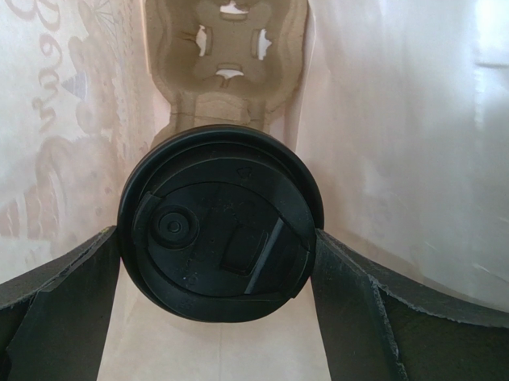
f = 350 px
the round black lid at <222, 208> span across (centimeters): 8.1
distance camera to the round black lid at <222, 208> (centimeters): 12.7
